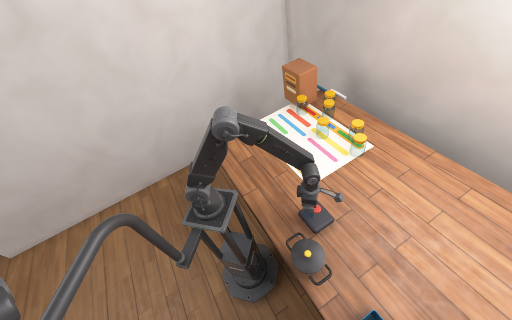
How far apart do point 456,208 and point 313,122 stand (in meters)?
0.77

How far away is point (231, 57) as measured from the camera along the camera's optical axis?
196.7cm

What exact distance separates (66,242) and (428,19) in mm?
3073

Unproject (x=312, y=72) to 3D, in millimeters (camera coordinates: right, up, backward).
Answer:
(336, 520, -1343)

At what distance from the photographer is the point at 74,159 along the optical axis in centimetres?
181.3

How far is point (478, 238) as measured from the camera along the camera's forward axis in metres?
0.81

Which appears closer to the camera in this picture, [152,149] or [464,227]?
[464,227]

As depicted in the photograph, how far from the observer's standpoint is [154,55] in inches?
65.51

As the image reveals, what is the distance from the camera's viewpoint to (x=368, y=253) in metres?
0.84

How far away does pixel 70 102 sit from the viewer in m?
1.58

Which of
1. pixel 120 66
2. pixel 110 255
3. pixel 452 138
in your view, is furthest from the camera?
pixel 110 255

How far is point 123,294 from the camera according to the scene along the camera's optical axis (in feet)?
5.44

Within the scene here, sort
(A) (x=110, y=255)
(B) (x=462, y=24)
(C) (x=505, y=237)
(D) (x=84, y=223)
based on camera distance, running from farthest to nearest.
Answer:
(D) (x=84, y=223) → (A) (x=110, y=255) → (B) (x=462, y=24) → (C) (x=505, y=237)

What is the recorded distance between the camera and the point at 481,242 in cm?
80.4

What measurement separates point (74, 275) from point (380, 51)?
171.0 cm

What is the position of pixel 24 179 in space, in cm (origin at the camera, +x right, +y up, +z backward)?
(-175.7, -14.8, -171.6)

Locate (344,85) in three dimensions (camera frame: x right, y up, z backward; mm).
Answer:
(699, 589, -1786)

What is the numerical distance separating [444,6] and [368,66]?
1.667ft

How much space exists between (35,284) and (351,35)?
3057 mm

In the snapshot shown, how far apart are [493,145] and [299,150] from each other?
3.626ft

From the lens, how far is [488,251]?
2.568ft

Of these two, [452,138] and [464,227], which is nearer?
[464,227]
